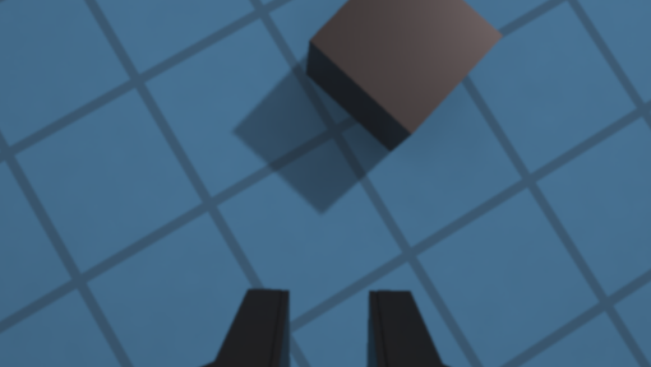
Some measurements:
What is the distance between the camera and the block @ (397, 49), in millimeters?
Maybe 196 mm.
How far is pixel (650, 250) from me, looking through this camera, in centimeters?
Maybe 23.7 cm.
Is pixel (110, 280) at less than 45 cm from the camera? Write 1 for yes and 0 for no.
1
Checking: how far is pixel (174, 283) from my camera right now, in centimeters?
Pixel (174, 283) sits about 22.7 cm away.
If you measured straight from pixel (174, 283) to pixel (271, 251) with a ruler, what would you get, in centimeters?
Roughly 3.4 cm in a straight line.
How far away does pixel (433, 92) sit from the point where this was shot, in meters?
The depth is 0.195 m.
